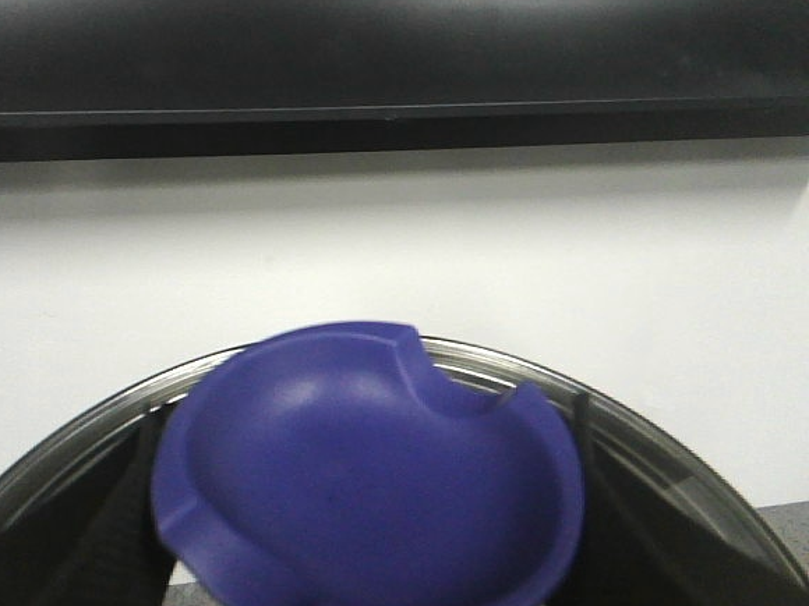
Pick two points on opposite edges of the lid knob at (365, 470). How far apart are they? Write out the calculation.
True size ~ 5.7 cm
Opposite edges: (152, 470), (580, 470)
Size in the image = 580 - 152 = 428 px
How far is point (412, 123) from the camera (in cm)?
33.2
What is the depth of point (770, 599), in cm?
6.5
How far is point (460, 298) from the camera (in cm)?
44.5
